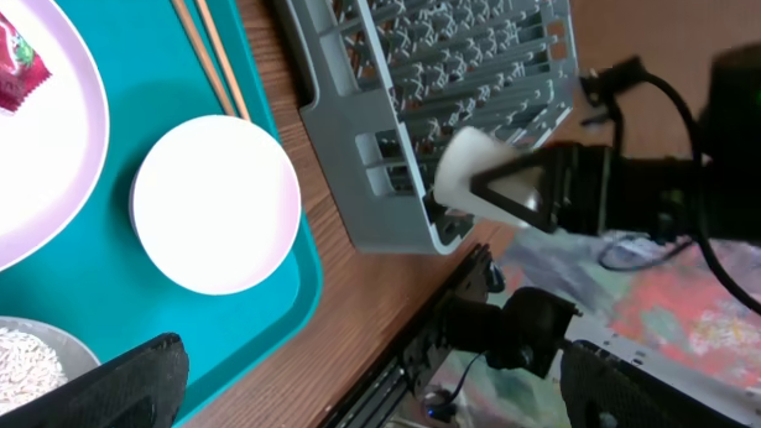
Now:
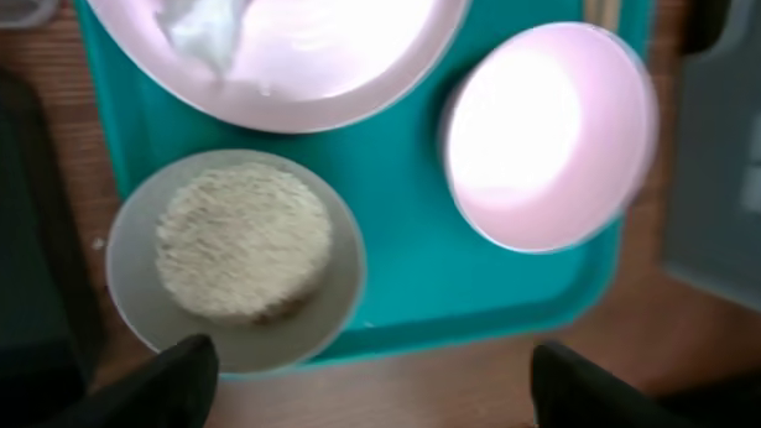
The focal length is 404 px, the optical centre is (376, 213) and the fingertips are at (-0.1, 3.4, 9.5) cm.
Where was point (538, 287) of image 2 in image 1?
[278, 304]
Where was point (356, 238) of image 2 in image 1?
[84, 349]
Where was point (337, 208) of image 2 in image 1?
[50, 333]
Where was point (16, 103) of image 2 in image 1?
out of view
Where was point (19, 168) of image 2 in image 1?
out of view
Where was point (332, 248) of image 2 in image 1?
[63, 371]
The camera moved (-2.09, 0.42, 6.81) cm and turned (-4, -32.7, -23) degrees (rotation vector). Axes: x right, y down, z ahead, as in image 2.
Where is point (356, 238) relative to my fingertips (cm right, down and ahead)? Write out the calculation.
Match in image 1: (84, 349)
Lens distortion: small, but the parallax is too slight for a reliable depth
Depth ≈ 22.0 cm
Right of the camera = (x - centre x) * depth / focal length = (356 - 376) * 22.0 / 404 = -1.1 cm
Down from the camera = (y - centre y) * depth / focal length = (238 - 213) * 22.0 / 404 = 1.4 cm
Offset = (right, down, depth) - fingertips = (-1.1, 1.4, 22.0) - (-0.1, 3.4, 9.5) = (-1.0, -2.0, 12.5) cm
Between the fingers? no
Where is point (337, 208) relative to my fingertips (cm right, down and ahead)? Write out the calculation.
Match in image 1: (50, 333)
Lens distortion: small, but the parallax is too slight for a reliable depth
Depth ≈ 22.0 cm
Right of the camera = (x - centre x) * depth / focal length = (337 - 376) * 22.0 / 404 = -2.1 cm
Down from the camera = (y - centre y) * depth / focal length = (208 - 213) * 22.0 / 404 = -0.3 cm
Offset = (right, down, depth) - fingertips = (-2.1, -0.3, 22.0) - (-0.1, 3.4, 9.5) = (-2.0, -3.7, 12.5) cm
Between the fingers? no
